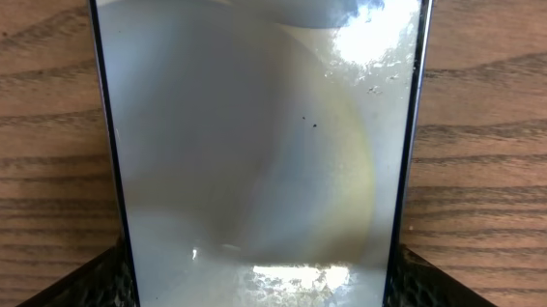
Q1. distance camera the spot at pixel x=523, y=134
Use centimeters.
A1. 8.7cm

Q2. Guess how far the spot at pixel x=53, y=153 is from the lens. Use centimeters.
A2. 8.7cm

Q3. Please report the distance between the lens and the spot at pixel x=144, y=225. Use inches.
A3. 3.4in

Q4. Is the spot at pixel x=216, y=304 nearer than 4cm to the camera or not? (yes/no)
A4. no

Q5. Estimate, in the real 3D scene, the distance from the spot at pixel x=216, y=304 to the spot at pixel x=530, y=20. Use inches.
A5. 4.5in

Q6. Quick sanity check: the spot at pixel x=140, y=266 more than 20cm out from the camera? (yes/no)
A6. no

